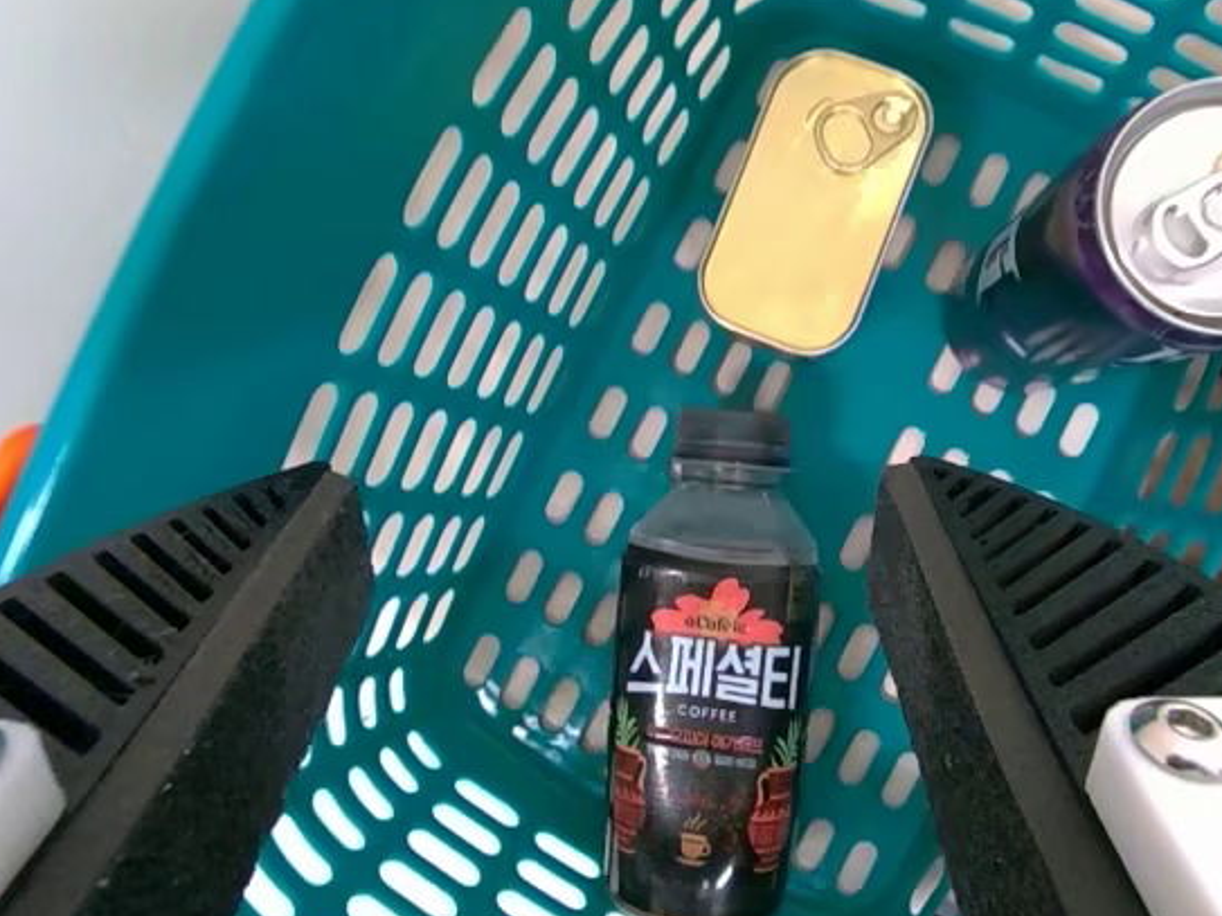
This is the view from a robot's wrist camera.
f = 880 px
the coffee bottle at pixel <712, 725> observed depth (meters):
0.266
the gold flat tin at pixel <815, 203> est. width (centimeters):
5.6
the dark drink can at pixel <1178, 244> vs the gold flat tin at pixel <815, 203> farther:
gold flat tin
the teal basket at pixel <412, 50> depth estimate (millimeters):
179
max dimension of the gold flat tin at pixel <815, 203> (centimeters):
10.2
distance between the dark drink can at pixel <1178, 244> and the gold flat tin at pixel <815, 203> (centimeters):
12.9
